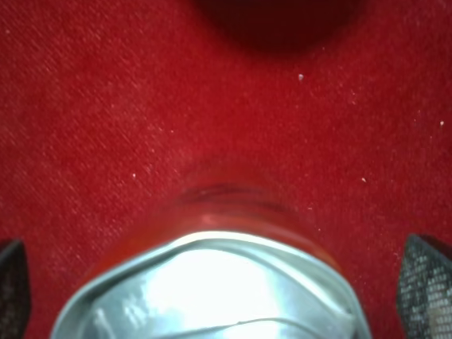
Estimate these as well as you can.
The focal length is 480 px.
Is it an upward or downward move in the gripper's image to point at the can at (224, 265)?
up
